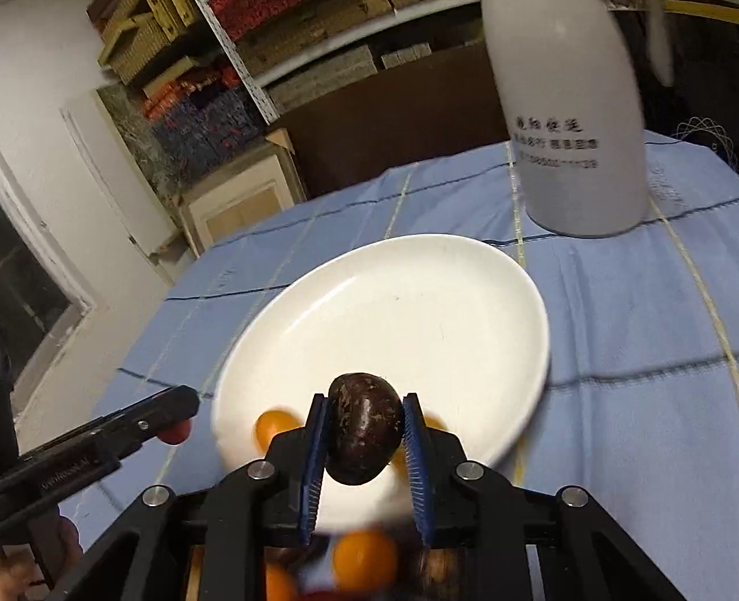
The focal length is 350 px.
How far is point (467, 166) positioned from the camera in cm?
47.0

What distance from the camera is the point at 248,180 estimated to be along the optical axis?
1.210 metres

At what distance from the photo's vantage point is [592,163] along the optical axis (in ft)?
0.753

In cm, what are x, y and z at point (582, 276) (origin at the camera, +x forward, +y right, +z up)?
(24.7, 17.3, 2.1)

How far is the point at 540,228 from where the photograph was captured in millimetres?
316

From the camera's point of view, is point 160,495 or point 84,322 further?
point 84,322

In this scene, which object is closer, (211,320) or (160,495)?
(160,495)

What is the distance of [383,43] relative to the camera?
910 mm

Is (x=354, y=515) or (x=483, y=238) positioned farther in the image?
(x=483, y=238)

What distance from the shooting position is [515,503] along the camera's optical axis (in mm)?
65

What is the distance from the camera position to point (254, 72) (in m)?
0.987

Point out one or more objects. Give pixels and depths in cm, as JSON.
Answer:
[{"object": "dark brown fruit", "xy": [364, 428], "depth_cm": 11.6}]

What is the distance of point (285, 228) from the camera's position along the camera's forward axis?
0.585 metres

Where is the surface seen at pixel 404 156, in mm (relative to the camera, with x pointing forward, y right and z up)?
(1058, 113, 463)

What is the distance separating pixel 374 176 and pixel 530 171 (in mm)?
899

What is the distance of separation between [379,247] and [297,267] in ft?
0.525

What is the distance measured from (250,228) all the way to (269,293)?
284 mm

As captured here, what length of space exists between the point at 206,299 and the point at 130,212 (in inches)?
43.07
